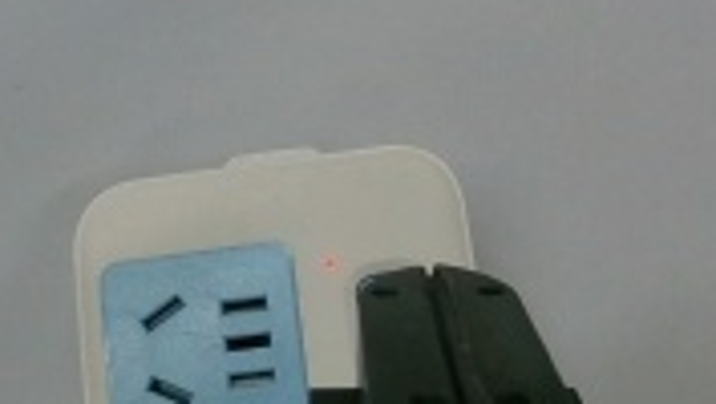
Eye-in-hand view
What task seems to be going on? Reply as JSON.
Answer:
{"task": "working with a power strip, perhaps plugging in or unplugging something"}
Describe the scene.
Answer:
A whitish power strip with a light blue socket section lies on a plain grey surface. A small red light shows on its casing. Dark gripper fingers reach in from the bottom right, over part of the strip.
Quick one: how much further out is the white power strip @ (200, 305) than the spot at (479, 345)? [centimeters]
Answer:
by 6.2 cm
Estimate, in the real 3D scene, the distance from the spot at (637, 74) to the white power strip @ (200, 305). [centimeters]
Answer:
Roughly 10.7 cm.
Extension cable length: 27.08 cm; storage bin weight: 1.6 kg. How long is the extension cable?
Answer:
27.08 cm
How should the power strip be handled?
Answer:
Hold it by its plastic casing and keep anything metal out of the socket slots.
